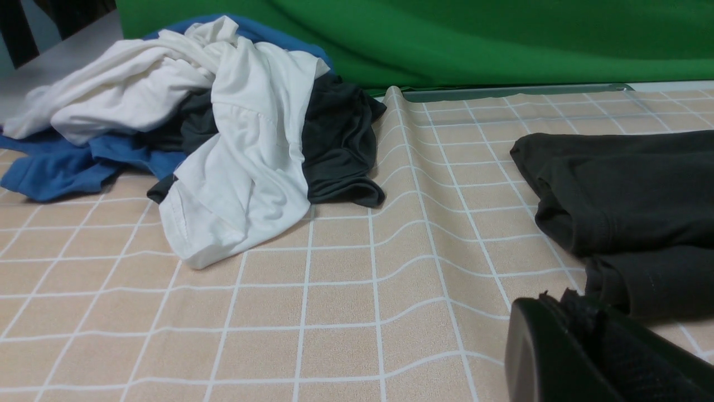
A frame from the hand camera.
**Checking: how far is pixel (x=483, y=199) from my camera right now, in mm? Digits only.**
429

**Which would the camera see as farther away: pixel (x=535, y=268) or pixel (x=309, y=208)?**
pixel (x=309, y=208)

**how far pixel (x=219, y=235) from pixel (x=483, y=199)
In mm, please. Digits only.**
219

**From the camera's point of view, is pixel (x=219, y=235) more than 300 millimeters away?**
Yes.

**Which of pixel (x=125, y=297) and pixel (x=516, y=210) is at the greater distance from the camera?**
pixel (x=516, y=210)

